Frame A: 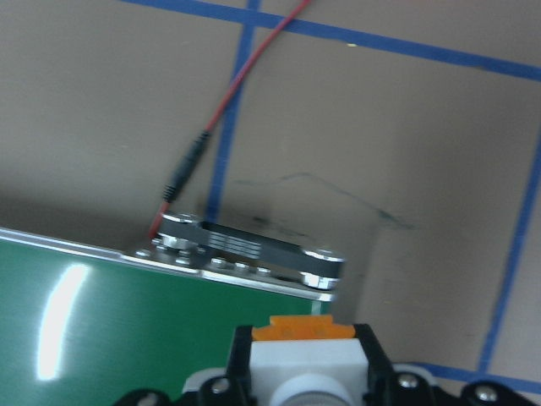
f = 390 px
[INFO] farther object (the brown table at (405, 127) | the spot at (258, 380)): brown table at (405, 127)
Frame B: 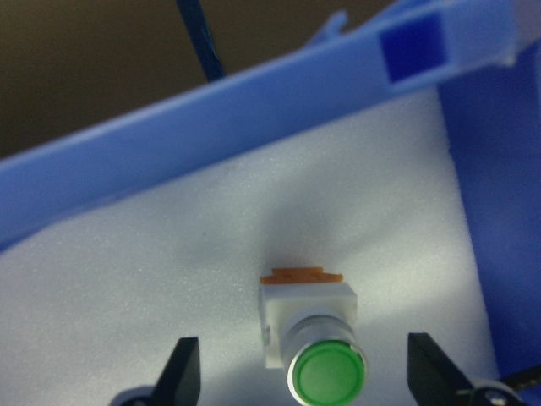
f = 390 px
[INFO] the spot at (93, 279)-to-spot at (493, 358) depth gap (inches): 1.3
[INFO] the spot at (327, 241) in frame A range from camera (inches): 11.9
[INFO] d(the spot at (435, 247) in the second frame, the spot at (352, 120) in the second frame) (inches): 3.2
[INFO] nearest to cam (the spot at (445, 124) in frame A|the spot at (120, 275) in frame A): spot at (120, 275) in frame A
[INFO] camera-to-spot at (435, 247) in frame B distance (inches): 8.3
